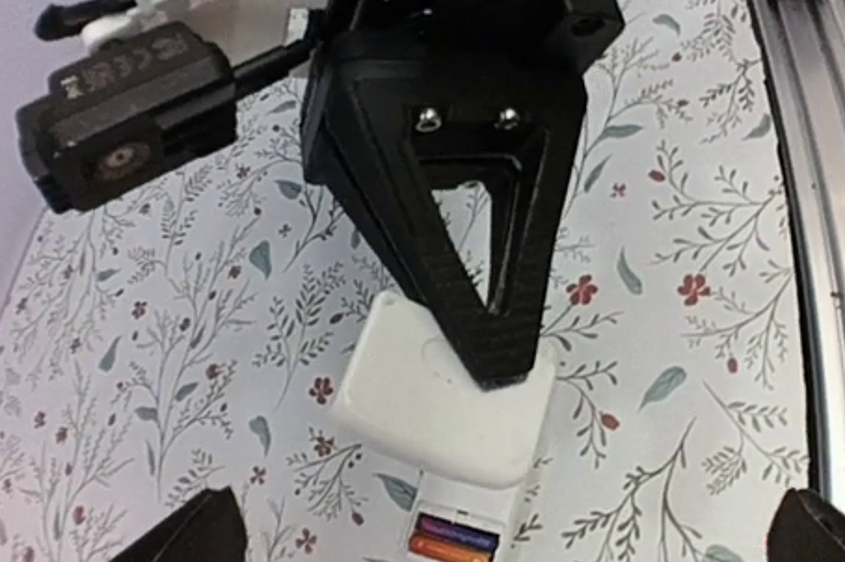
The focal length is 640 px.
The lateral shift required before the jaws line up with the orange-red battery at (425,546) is 41 millimeters left.
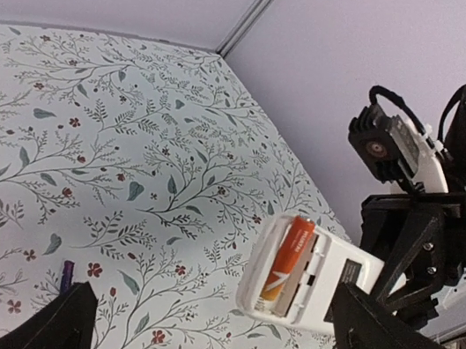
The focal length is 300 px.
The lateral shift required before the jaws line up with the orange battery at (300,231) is 39 millimeters right.
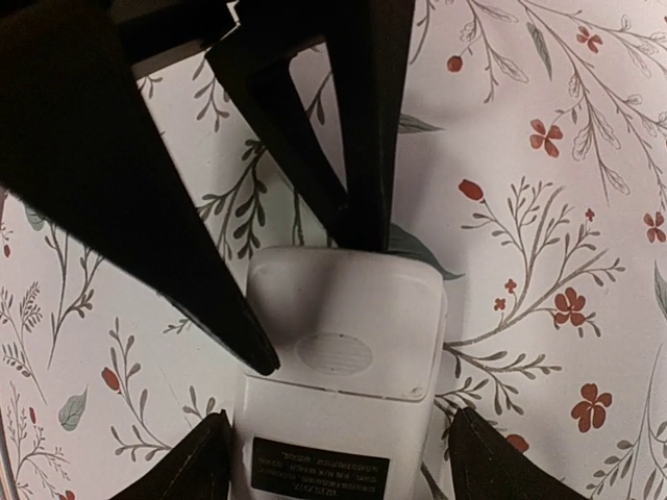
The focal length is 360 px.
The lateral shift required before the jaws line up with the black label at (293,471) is 13 millimeters left.
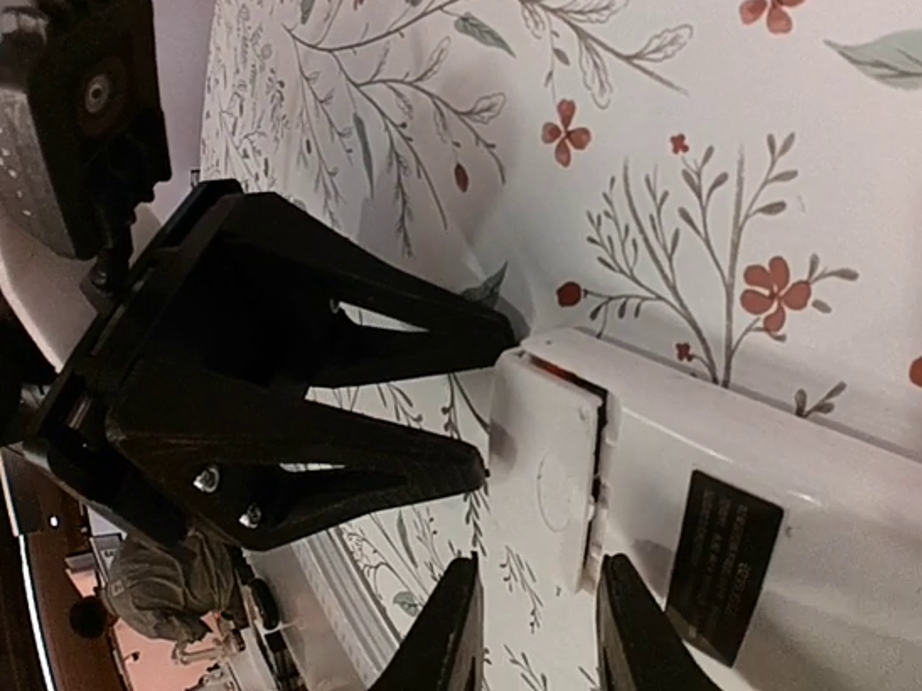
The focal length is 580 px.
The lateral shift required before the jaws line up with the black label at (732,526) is 30 millimeters right.
